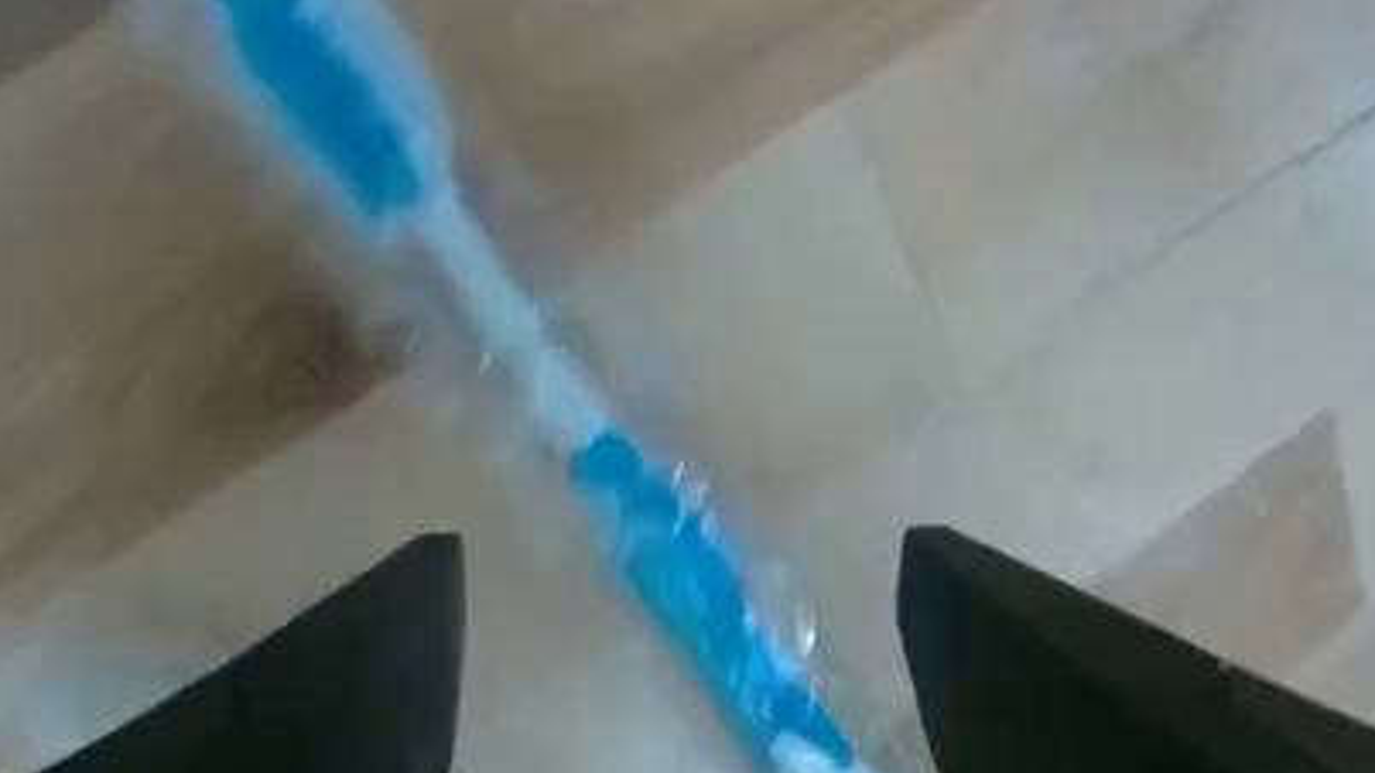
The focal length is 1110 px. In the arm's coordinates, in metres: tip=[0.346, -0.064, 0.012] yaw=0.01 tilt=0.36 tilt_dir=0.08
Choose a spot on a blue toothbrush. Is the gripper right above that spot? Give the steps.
Blue toothbrush: at (672, 562)
Going straight down, the gripper lands at: (616, 486)
Error right in the picture ~ 0.007 m
Error up in the picture ~ -0.011 m
Picture right, in the arm's axes = (cos(yaw), sin(yaw)) = (cos(0.01), sin(0.01)) = (1.000, 0.010)
Picture up, in the arm's axes = (-sin(yaw), cos(yaw)) = (-0.010, 1.000)
Move = error right * picture right + error up * picture up = 0.007 * (1.000, 0.010) + (-0.011) * (-0.010, 1.000) = (0.007, -0.011) m
New position = tip + move = (0.346, -0.064) + (0.007, -0.011) = (0.353, -0.075) m
Distance to move = sqrt(0.007**2 + (-0.011)**2) = 0.013 m
Lined up (within 0.02 m)? 0.013 < 0.02, so yes
